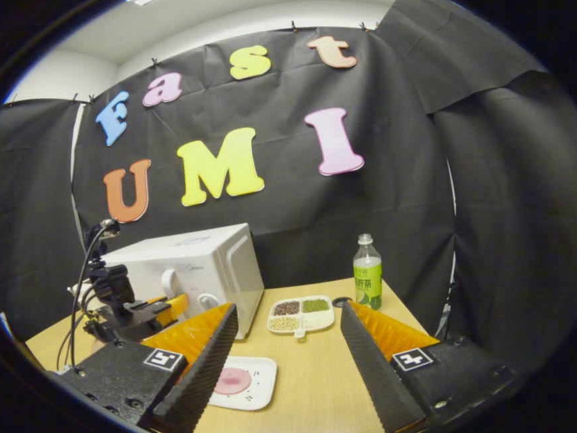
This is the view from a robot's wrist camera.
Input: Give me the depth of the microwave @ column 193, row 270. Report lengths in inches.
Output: Roughly 14.3 in.
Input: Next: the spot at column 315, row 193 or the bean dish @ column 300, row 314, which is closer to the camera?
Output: The closer one is the bean dish @ column 300, row 314.
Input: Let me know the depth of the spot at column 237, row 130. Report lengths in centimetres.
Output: Depth: 75.0 cm.
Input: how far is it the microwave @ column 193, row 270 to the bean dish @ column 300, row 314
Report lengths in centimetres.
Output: 28.1 cm
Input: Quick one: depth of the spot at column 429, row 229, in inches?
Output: The camera is 25.8 in from the spot at column 429, row 229.
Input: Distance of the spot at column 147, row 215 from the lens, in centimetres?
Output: That's 77.3 cm.
